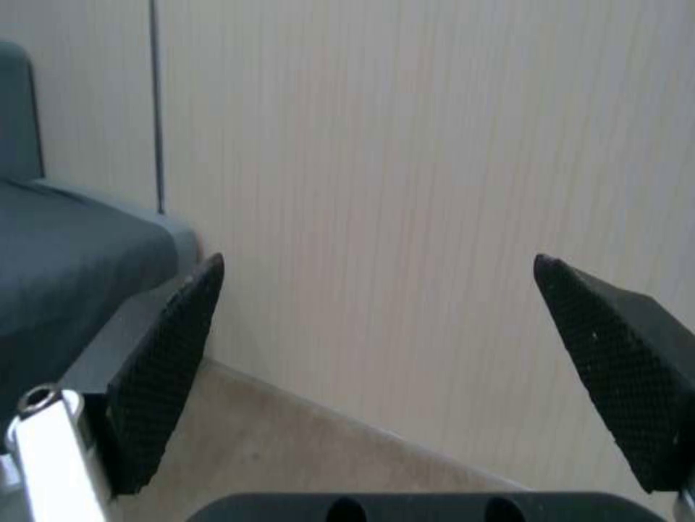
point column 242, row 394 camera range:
87 centimetres
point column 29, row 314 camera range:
53 centimetres
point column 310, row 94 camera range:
70 centimetres
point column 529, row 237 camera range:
62 centimetres
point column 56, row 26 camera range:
90 centimetres
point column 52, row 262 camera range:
58 centimetres
